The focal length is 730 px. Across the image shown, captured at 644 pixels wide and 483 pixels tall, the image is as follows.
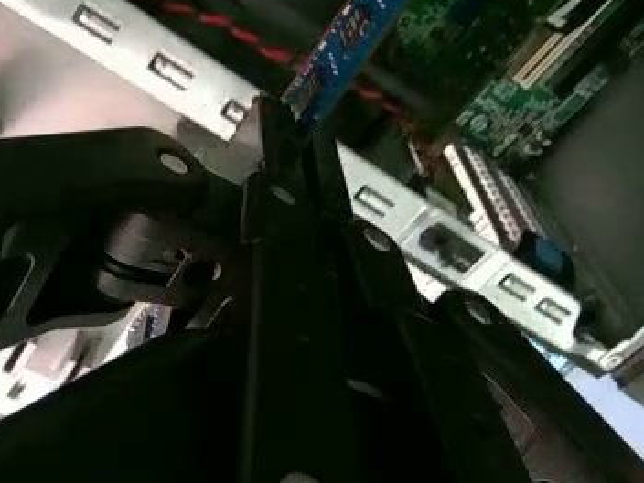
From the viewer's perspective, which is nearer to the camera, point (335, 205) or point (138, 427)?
point (138, 427)

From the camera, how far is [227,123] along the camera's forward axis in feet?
0.62

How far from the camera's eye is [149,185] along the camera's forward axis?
0.352 feet

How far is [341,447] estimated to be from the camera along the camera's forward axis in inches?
3.02

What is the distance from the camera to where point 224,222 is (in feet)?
0.40

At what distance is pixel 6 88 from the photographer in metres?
0.35

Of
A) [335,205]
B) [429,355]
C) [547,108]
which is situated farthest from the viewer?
[547,108]

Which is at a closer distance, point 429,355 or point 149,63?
point 429,355

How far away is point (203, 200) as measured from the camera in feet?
0.40

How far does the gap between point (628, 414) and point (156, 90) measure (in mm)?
398

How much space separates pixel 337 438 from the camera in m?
0.08

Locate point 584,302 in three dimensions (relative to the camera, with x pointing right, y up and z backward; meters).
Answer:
(0.100, -0.023, -0.293)

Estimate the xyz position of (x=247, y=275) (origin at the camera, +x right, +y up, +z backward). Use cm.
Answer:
(-1.0, -0.5, -9.8)

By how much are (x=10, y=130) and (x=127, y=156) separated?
0.29 meters

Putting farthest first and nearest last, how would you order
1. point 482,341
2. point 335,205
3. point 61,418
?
point 335,205 → point 482,341 → point 61,418

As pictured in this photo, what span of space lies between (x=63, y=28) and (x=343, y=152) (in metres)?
0.08

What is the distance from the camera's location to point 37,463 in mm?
64

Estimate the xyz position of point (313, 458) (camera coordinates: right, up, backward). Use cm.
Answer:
(-0.1, -2.1, -7.3)

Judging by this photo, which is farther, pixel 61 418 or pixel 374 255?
pixel 374 255

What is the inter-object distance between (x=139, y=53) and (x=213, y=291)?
91 millimetres

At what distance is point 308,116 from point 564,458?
0.278ft

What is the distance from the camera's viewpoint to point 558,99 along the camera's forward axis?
363 millimetres
